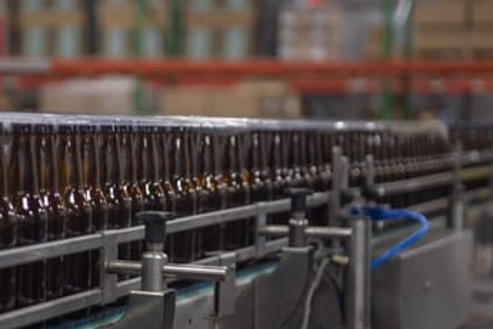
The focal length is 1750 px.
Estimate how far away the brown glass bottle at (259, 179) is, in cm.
260.7
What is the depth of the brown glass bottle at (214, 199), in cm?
244.0
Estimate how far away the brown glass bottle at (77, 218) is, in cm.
208.0
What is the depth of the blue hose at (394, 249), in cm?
280.2
